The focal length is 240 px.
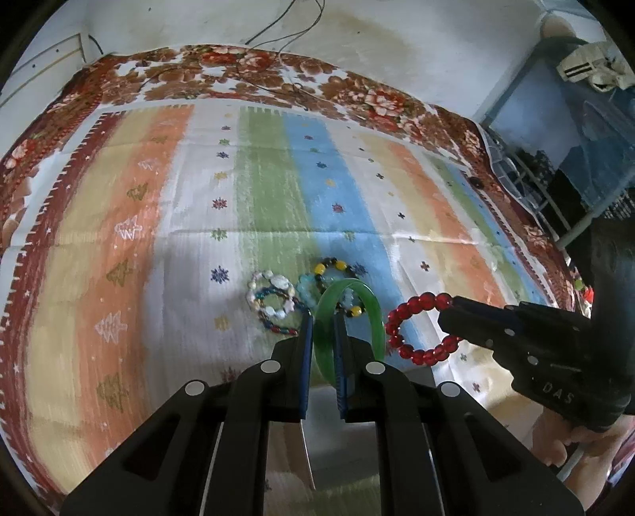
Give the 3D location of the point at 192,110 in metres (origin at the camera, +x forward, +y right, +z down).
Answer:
(0.433, -0.304, -0.356)

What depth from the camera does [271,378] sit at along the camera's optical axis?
7.4 centimetres

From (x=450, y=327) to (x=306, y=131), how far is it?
0.540 meters

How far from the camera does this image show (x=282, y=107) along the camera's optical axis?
22.29 inches

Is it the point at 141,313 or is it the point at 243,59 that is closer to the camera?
the point at 141,313

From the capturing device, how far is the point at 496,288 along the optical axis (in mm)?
465

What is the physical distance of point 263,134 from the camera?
46.1cm

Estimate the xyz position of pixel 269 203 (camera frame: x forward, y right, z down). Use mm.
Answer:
(357, -80, -90)

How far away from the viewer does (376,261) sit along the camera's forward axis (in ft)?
1.208

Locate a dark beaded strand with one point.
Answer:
(277,324)

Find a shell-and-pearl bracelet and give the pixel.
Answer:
[270,293]

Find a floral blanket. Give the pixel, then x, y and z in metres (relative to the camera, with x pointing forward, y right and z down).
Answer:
[237, 67], at (0.615, -0.295, -0.684)

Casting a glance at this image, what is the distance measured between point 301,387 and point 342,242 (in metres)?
0.301

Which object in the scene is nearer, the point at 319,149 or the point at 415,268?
the point at 415,268

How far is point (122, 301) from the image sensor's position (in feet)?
0.653

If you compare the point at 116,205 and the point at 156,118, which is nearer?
the point at 116,205

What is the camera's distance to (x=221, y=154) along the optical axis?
379mm

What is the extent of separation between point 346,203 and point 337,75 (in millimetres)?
711

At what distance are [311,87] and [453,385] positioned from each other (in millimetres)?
925

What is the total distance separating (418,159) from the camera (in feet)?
2.269
